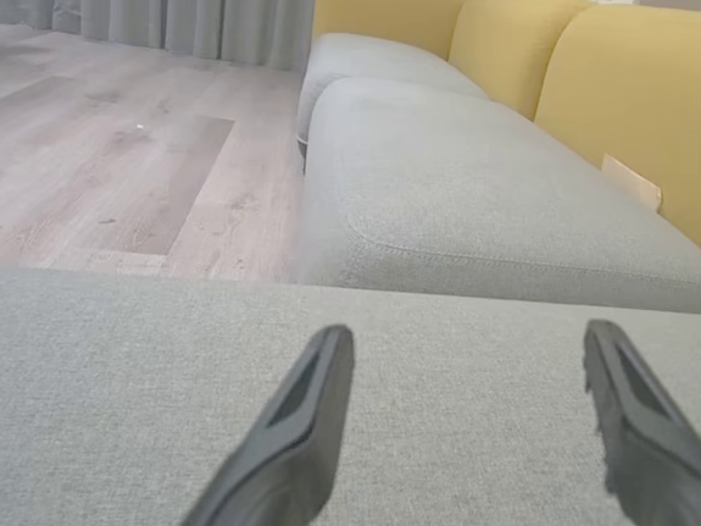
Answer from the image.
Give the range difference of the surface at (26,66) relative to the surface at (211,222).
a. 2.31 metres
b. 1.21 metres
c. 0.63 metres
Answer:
b. 1.21 metres
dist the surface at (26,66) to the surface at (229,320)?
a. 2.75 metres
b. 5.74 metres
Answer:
a. 2.75 metres
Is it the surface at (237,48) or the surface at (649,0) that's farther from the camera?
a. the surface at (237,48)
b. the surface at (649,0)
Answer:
a. the surface at (237,48)
